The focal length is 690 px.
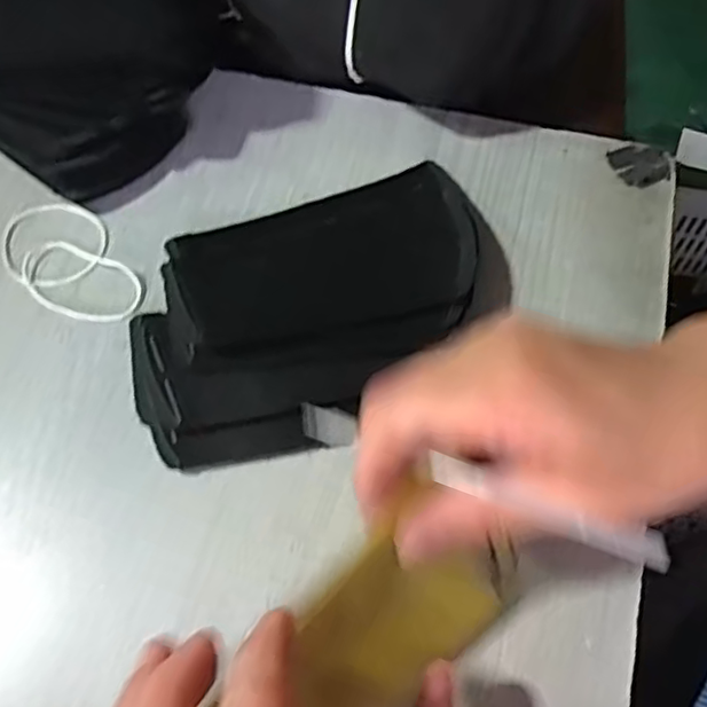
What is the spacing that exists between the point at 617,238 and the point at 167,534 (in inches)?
10.06

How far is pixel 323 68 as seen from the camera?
0.389m

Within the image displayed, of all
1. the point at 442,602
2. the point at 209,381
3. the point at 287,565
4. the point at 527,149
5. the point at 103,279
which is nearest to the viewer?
the point at 442,602

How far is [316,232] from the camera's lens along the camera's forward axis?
34.9 cm

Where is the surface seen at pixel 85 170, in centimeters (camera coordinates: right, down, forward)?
(-13.4, -9.1, 35.5)

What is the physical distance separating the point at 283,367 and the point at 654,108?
1.376 meters

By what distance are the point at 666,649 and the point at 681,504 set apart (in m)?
0.214

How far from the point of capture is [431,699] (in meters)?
0.217

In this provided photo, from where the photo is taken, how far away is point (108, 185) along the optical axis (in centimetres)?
36.4

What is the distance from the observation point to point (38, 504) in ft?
0.969

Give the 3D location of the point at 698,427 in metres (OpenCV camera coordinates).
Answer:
(0.112, 0.024, 0.221)

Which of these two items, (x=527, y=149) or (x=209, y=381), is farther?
(x=527, y=149)

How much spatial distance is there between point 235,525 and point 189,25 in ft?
0.775

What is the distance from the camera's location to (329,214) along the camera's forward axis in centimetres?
35.5

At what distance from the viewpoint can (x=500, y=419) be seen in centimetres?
20.6

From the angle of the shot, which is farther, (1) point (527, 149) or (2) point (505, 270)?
(1) point (527, 149)

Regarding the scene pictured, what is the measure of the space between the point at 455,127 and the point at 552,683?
28.6 cm

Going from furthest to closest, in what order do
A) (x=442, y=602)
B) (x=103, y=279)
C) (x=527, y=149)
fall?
(x=527, y=149)
(x=103, y=279)
(x=442, y=602)

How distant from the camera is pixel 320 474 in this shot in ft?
0.967

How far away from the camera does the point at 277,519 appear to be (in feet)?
0.949

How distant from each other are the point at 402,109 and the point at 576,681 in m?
0.300

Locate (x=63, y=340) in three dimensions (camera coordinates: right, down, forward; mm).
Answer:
(-137, -6, 332)

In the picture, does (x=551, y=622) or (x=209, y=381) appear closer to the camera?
(x=551, y=622)
